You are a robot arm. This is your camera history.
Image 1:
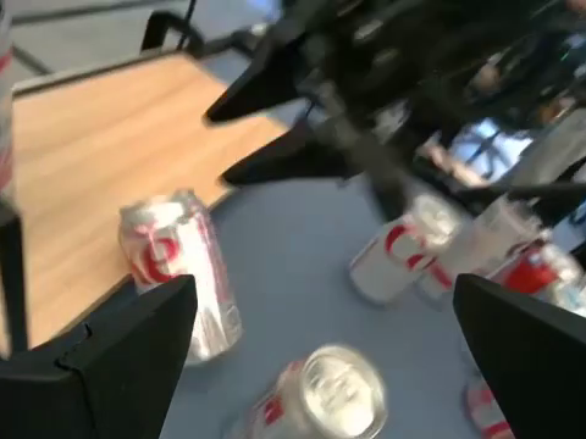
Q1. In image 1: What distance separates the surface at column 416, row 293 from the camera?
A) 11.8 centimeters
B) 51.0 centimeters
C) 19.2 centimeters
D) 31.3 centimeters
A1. B)

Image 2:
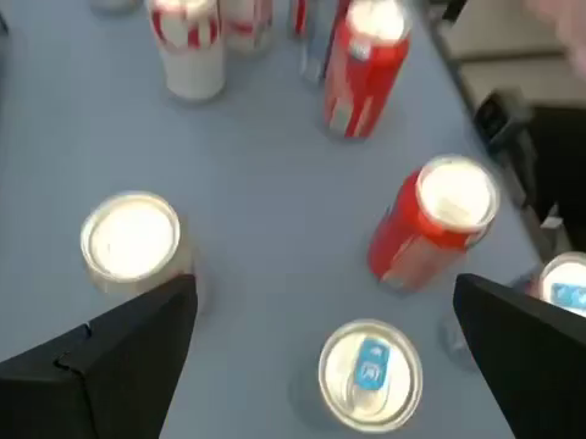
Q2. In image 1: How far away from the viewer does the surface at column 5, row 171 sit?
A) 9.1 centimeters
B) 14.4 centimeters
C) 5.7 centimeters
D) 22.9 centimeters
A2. D)

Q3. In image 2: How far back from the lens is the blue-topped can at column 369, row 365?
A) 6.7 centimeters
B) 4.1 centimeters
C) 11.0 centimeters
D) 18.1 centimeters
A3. D)

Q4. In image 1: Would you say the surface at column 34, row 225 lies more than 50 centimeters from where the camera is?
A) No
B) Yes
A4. A)

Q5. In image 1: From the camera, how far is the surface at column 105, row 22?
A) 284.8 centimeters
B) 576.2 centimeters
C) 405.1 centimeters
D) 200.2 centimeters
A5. D)

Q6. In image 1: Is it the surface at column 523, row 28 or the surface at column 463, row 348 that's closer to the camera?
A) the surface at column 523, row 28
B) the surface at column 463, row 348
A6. A)

